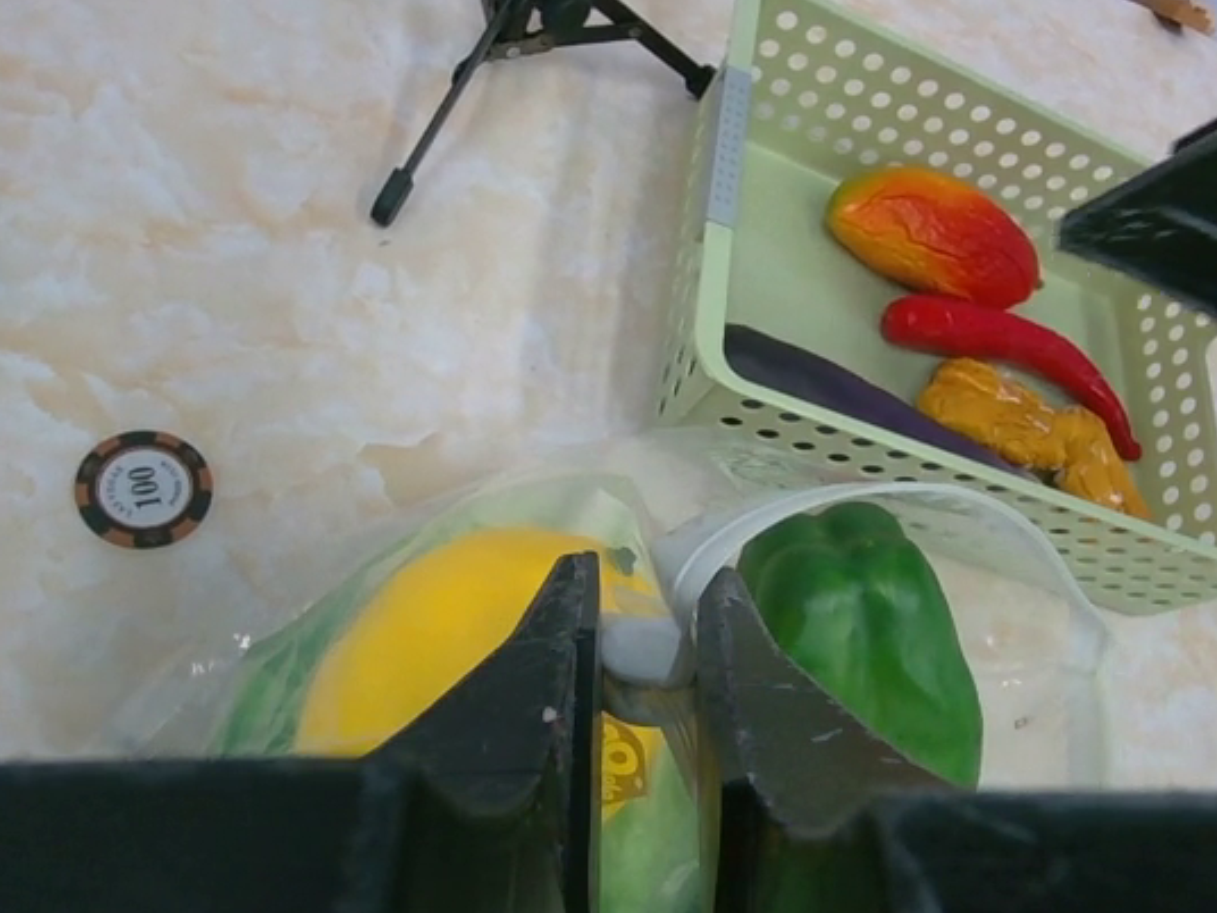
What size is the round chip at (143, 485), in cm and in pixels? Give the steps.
Real size ~ 3.8 cm
Endpoints: (143, 432), (143, 548)
Size in the image = 548 - 432 = 116 px
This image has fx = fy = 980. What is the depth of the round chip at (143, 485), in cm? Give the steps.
Distance from the camera = focal length * real size / size in the image = 980 * 3.8 / 116 = 32.1 cm
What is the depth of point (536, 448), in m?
0.376
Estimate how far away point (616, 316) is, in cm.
41.5
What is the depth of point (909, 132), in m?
0.473
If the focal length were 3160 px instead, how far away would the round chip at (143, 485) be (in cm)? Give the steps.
Distance from the camera = focal length * real size / size in the image = 3160 * 3.8 / 116 = 103.5 cm
